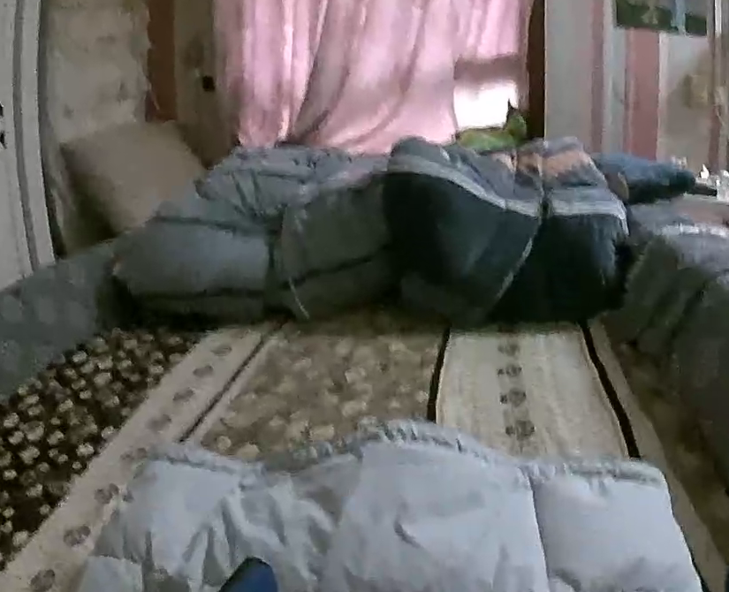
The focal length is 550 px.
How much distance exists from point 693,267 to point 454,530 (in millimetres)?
700

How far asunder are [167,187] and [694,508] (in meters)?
2.05

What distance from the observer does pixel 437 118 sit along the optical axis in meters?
2.22

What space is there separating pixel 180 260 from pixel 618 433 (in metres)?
1.19

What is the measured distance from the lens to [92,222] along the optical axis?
192.8 centimetres

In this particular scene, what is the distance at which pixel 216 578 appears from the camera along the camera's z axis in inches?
15.16

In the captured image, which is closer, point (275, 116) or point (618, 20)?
point (618, 20)

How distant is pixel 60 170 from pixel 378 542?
2021 millimetres

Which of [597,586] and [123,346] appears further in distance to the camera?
[123,346]

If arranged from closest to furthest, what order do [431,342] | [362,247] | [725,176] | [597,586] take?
[597,586] < [431,342] < [362,247] < [725,176]

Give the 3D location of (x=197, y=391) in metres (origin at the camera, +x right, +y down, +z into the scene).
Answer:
(-0.344, 0.178, 1.060)

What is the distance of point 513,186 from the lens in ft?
4.96

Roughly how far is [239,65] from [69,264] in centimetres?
117.4

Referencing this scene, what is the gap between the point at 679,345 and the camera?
2.574 feet

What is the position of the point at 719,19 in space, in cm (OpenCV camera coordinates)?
(137.3, -127.6, 174.8)

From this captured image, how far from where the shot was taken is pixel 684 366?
750mm

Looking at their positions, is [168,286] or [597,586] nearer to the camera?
[597,586]

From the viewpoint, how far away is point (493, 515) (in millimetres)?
398

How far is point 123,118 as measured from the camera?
211.9 centimetres

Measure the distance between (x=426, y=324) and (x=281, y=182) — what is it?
667 mm

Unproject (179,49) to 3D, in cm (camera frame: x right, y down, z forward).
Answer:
(-90.9, -115.9, 226.9)

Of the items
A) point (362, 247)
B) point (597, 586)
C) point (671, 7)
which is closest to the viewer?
point (597, 586)

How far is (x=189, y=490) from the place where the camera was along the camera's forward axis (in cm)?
48.9
